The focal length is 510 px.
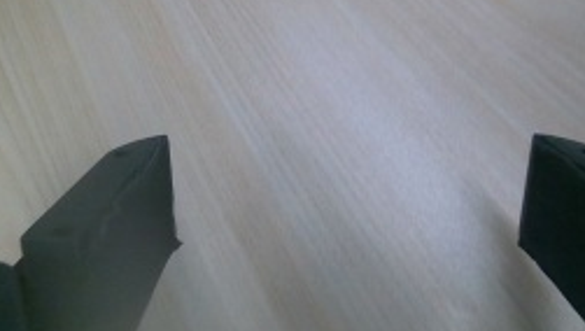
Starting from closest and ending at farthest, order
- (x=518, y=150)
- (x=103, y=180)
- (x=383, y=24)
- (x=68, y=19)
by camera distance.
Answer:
(x=103, y=180)
(x=518, y=150)
(x=383, y=24)
(x=68, y=19)

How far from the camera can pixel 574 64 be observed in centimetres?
13.0

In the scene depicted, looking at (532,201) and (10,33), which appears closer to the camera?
(532,201)

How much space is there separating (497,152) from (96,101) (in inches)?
4.53

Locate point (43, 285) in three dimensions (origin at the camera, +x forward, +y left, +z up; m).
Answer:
(0.067, 0.032, -0.015)

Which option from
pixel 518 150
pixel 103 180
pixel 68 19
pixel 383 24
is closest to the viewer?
pixel 103 180

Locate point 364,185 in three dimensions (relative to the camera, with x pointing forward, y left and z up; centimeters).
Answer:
(12.8, -1.8, -0.5)

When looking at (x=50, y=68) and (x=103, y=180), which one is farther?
(x=50, y=68)

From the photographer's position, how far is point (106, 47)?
0.530 feet

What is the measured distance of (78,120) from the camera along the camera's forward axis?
0.15 meters

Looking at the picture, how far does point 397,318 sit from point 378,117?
5.1 cm

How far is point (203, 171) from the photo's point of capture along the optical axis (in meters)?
0.14

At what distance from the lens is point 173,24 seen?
0.16 m

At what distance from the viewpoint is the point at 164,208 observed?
0.315 feet

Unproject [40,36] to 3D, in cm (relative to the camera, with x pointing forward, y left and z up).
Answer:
(16.8, 8.4, 4.3)

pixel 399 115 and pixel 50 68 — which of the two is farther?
pixel 50 68

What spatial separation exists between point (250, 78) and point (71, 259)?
0.09 meters

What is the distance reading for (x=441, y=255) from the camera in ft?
0.39

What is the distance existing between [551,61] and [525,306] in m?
0.06

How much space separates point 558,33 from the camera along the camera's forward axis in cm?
13.4

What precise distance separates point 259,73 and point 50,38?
75mm

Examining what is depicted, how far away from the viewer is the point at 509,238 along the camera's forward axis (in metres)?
0.12

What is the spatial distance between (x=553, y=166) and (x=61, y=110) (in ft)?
0.44
